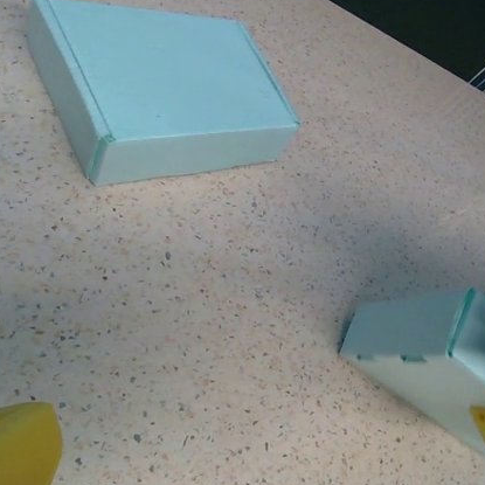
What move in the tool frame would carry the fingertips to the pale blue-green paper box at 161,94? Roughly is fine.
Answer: Left by 8 centimeters, up by 4 centimeters, forward by 22 centimeters
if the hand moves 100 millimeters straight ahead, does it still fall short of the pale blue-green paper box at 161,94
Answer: Yes
